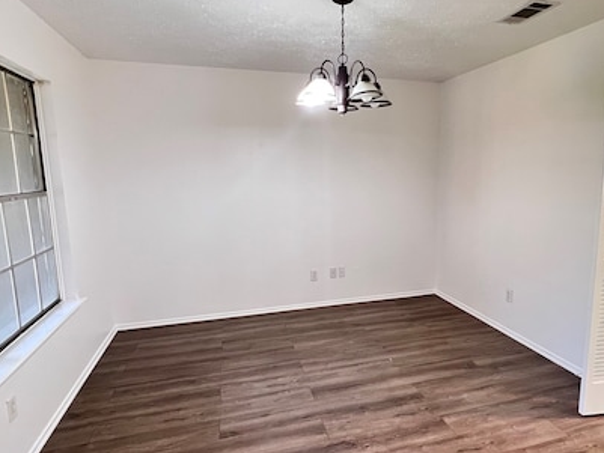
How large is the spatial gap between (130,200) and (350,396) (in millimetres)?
2672

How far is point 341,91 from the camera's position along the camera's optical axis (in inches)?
92.5

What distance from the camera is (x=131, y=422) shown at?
8.55 ft

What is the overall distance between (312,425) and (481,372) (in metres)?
1.38

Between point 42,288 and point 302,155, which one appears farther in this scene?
point 302,155

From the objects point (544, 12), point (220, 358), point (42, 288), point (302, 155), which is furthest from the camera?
point (302, 155)

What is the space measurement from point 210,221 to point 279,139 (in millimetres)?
1079

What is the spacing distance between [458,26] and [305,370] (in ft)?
8.92

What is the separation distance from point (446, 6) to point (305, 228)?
8.33 feet

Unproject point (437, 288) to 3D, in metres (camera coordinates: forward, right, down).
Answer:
(4.78, 1.67, 0.75)

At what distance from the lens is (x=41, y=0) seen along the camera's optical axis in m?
2.45

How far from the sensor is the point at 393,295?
4696 mm

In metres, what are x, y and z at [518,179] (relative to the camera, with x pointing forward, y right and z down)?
(3.35, 1.90, -0.41)

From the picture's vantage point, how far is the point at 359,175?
4390 millimetres

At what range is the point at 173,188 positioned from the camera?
4.05 m

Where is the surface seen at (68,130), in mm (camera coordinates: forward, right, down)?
(3157, -1658, -695)

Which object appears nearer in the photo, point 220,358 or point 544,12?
point 544,12

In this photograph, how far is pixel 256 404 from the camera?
8.93ft

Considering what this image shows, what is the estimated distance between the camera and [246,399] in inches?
110

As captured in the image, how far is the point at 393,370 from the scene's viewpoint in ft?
9.94

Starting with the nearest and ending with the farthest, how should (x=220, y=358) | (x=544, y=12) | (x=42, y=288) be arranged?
1. (x=544, y=12)
2. (x=42, y=288)
3. (x=220, y=358)

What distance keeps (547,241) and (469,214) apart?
110 cm
